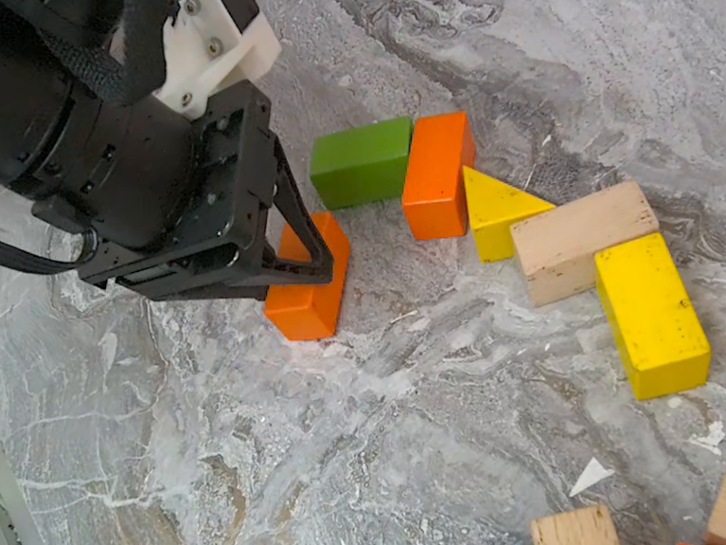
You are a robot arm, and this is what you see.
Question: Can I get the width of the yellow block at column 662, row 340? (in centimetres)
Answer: about 3.2 centimetres

